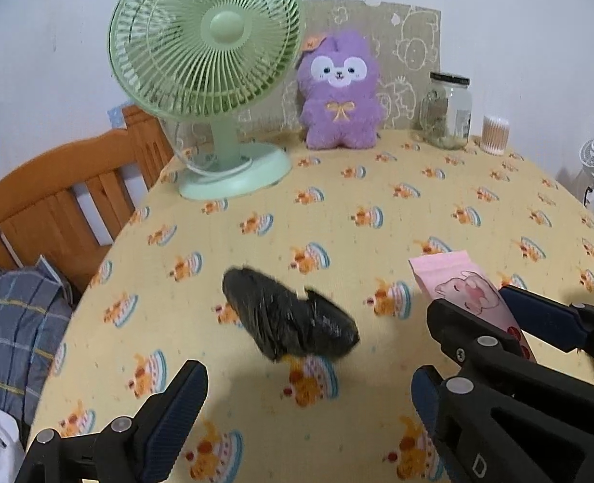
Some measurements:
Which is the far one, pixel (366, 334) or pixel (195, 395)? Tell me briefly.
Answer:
The more distant is pixel (366, 334).
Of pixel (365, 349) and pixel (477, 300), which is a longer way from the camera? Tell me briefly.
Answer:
That's pixel (365, 349).
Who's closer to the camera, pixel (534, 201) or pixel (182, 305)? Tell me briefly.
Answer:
That would be pixel (182, 305).
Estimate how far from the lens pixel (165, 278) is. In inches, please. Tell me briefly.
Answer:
Roughly 10.3 inches from the viewpoint.
